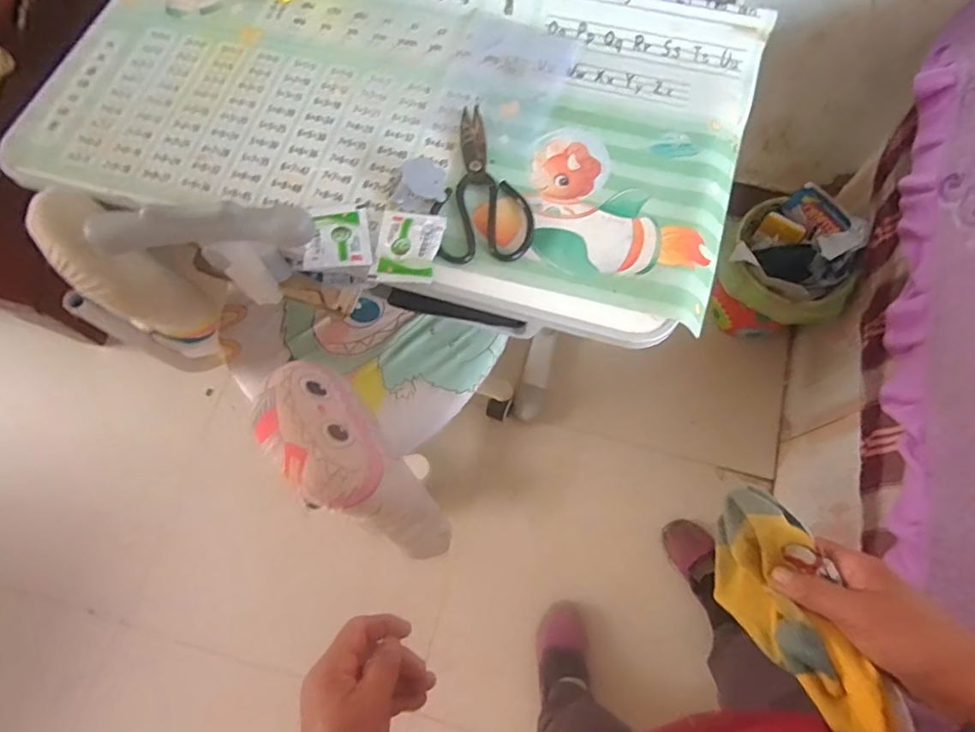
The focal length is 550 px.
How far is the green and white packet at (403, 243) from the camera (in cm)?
56.3
